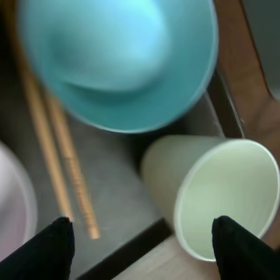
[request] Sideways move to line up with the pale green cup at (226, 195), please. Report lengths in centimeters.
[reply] Right by 6.4 cm.
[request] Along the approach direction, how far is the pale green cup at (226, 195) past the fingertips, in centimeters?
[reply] Approximately 7.9 cm.
